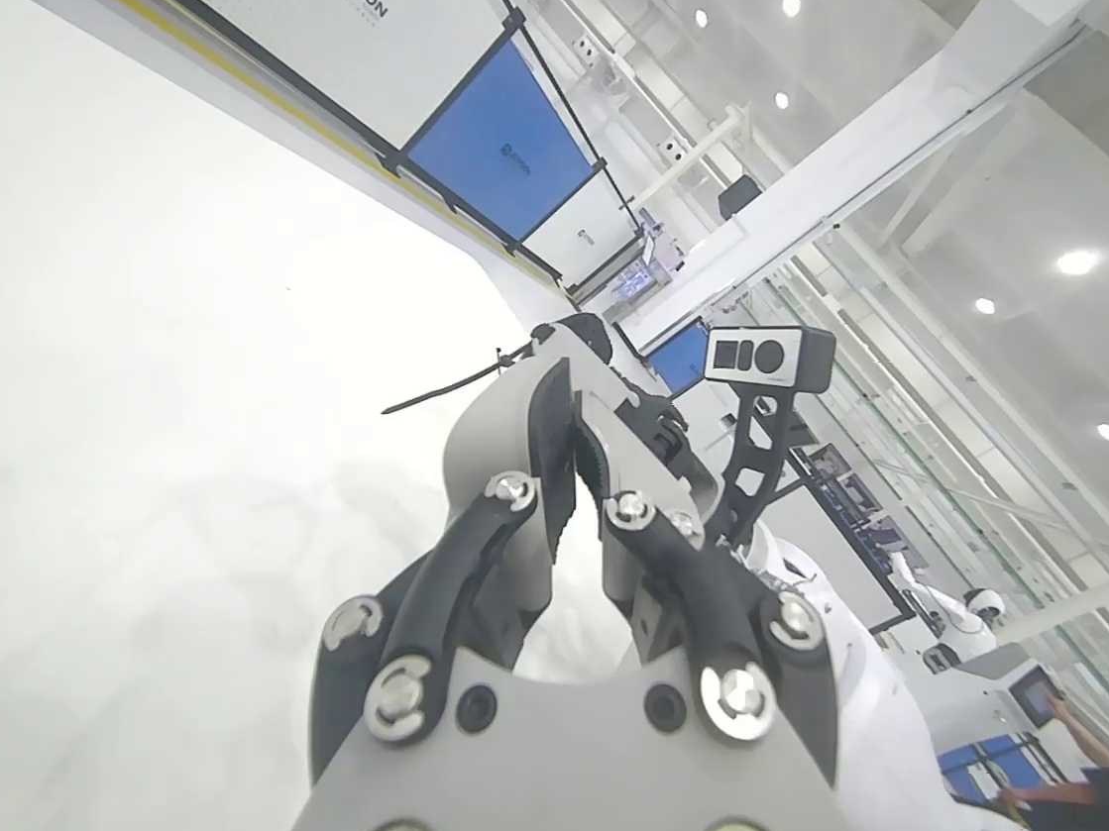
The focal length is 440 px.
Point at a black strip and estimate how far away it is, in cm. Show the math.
Pixel: (514, 18)
Edge pixels: (406, 154), (522, 12)
Span in pixels = sqrt((522 - 406)^2 + (154 - 12)^2) = 183 px
Real span ≈ 72.3 cm
Depth = focal length * real span / span in pixels = 440 * 72.3 / 183 = 173.8 cm
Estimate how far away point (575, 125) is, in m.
2.240
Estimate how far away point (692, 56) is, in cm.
461.5
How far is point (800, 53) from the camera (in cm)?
366.1
